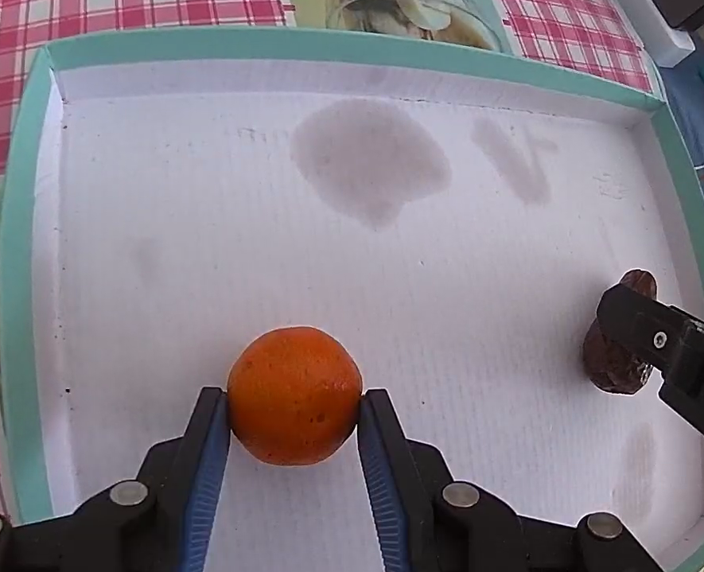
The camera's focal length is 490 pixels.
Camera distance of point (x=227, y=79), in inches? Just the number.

6.0

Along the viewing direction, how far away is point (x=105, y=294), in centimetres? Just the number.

12.9

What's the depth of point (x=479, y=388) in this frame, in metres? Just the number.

0.165

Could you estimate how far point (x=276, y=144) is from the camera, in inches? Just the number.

6.3

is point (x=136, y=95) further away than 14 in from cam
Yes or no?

No.

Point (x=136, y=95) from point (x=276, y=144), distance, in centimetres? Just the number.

5.2

